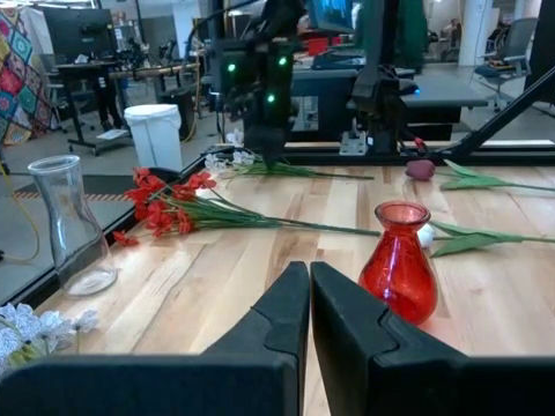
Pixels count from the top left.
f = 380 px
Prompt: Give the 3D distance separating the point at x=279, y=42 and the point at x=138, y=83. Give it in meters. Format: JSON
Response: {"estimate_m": 4.71}

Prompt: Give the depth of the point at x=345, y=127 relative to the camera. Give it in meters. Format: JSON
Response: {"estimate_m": 1.07}

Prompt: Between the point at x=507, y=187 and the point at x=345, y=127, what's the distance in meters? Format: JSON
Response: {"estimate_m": 0.55}

